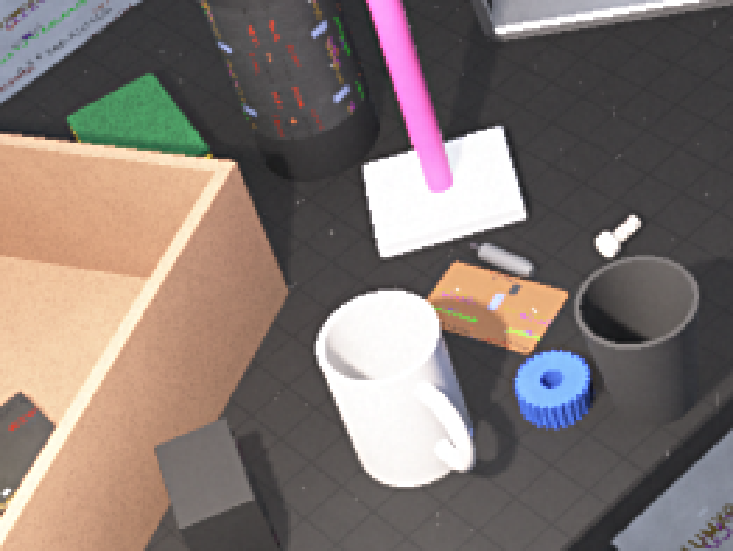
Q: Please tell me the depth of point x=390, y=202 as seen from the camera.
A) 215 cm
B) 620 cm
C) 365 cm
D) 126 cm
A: D
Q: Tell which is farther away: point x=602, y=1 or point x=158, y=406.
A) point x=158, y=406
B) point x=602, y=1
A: B
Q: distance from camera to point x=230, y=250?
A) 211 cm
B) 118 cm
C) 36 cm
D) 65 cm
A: B
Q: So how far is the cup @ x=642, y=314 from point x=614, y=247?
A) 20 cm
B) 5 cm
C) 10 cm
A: C
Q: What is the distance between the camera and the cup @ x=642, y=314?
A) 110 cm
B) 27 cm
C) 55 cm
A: A
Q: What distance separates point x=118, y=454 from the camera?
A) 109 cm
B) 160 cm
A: A
